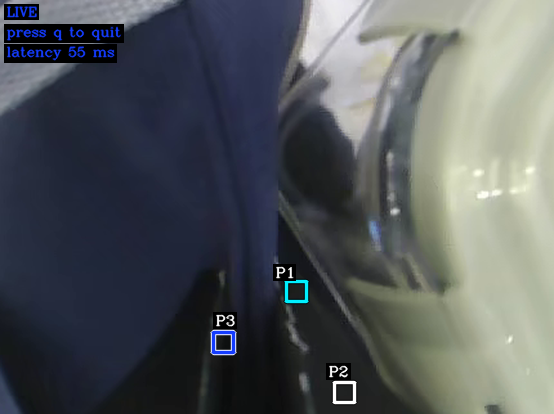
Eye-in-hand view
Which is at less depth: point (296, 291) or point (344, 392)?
Point (344, 392).
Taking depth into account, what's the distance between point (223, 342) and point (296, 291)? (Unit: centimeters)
About 1.9 centimeters.
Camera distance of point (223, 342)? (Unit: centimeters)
About 9.4 centimeters.
